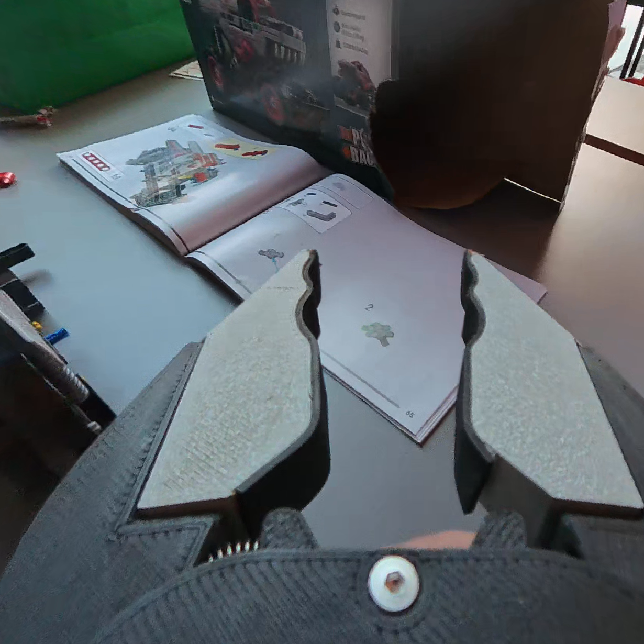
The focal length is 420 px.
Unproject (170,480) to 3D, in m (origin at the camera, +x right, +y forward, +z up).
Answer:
(-0.022, 0.072, -0.024)

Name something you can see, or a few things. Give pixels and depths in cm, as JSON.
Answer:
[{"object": "booklet", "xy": [226, 183], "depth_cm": 31.6}]

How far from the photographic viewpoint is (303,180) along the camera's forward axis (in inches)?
12.82

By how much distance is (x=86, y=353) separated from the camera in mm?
247

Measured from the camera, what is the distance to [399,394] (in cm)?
20.3

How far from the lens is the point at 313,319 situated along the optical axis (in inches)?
4.65

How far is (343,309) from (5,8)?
421 millimetres

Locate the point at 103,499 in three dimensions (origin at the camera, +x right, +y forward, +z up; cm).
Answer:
(-3.1, 7.1, -2.6)

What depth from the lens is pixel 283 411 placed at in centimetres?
8.0

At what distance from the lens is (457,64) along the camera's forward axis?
0.28 meters

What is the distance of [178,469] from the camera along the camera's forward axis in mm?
73

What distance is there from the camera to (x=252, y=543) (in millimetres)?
72

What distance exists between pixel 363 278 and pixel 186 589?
0.706 ft

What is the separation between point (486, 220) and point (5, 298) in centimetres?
26.5

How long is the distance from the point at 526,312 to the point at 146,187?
0.32 metres
